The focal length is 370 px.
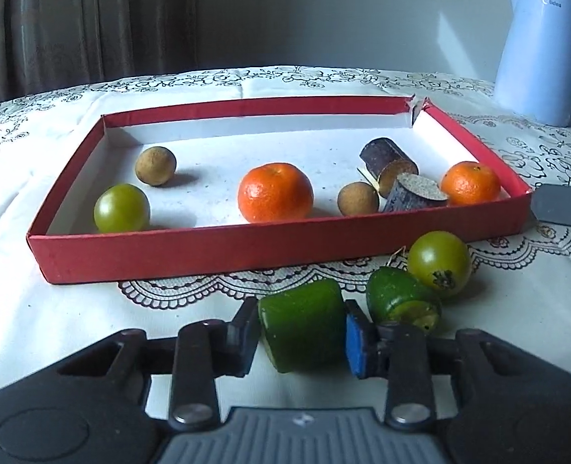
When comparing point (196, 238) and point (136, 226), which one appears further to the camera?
point (136, 226)

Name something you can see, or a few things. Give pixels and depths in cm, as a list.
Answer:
- tablecloth [562, 324]: 16.1 cm
- green tomato [438, 264]: 16.7 cm

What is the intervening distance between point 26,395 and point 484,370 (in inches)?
3.95

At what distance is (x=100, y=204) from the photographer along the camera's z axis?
0.635ft

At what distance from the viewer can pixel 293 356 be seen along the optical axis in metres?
0.131

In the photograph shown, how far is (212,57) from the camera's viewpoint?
1.197m

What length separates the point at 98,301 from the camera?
0.174 meters

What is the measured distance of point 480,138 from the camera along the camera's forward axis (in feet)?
1.231

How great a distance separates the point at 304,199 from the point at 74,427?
6.87 inches

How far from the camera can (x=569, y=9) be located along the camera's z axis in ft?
1.177

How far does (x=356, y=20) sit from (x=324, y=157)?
3.041ft

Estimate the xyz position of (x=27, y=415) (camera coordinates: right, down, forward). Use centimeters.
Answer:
(-5.0, 3.6, 5.2)

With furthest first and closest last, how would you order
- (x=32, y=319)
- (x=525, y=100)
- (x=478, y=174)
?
(x=525, y=100) → (x=478, y=174) → (x=32, y=319)

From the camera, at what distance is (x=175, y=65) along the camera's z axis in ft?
3.784

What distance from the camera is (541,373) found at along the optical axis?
0.064 m

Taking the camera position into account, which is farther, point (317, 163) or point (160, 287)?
point (317, 163)

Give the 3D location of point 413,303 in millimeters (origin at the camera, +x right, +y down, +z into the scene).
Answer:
(51, 29, 142)

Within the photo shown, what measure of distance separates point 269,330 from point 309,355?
1.9 cm
